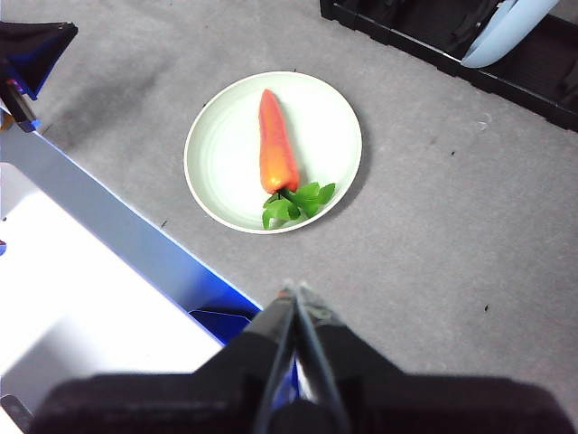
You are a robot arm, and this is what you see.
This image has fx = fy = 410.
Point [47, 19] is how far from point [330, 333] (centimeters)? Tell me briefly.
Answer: Point [330, 333] and point [47, 19] are 70cm apart.
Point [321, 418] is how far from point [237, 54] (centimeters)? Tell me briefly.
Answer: Point [237, 54] and point [321, 418] are 53cm apart.
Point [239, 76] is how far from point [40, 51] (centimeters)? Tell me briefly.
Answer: Point [40, 51] and point [239, 76] are 22cm apart.
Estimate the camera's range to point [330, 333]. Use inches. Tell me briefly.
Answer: From the lens, point [330, 333] is about 4in away.
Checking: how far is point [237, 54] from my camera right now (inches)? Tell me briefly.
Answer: The distance between the lens and point [237, 54] is 21in.
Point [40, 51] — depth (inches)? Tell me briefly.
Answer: Seen from the camera, point [40, 51] lies at a depth of 15in.
